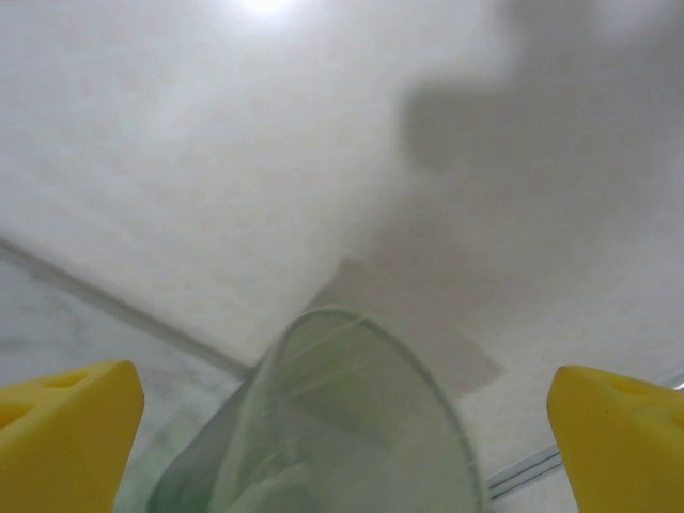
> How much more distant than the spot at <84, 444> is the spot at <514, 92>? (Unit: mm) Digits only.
383
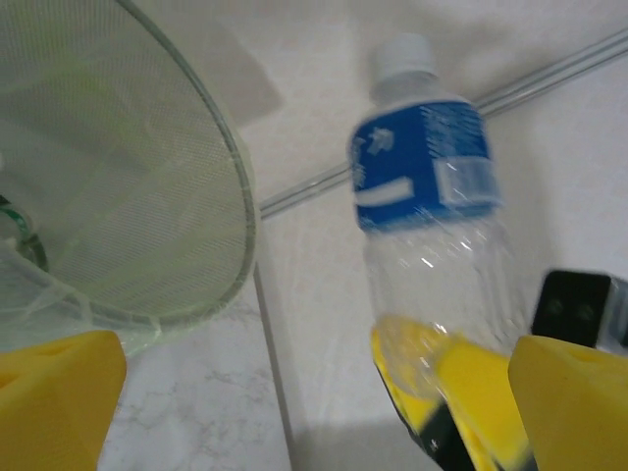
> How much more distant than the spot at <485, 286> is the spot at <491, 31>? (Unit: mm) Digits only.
440
